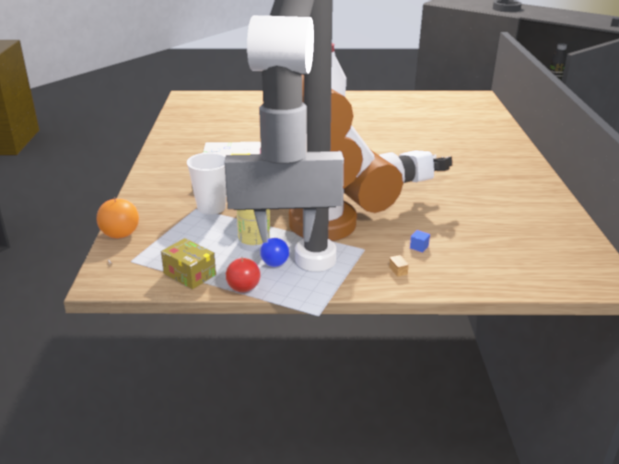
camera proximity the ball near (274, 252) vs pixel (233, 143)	The ball near (274, 252).
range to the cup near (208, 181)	138 cm.
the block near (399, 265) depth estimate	123 cm.
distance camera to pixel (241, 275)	115 cm.
